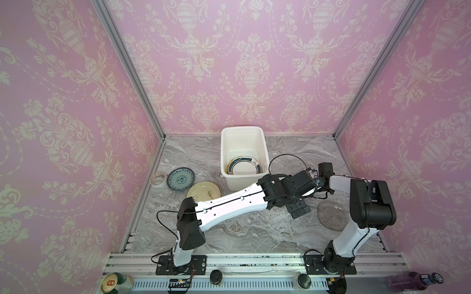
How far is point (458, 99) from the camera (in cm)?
57.9
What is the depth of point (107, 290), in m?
0.618
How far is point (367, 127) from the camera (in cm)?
99.1
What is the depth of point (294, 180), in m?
0.519
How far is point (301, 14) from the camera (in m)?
0.742
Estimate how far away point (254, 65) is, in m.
0.909
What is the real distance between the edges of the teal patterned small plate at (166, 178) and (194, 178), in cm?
15.5
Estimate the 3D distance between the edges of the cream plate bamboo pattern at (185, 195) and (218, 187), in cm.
17.7
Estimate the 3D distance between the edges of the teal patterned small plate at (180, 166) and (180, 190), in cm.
14.9
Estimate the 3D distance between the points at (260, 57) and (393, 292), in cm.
112.3
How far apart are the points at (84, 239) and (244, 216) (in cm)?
62.6
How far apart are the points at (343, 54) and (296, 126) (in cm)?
47.0
